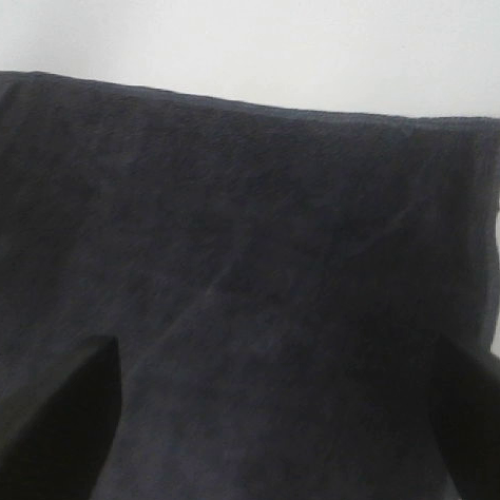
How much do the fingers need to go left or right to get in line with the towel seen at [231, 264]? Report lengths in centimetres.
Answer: 1.7 centimetres to the left
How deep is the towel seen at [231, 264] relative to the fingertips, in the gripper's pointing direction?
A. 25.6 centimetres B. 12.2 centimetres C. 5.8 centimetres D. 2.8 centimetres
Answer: B
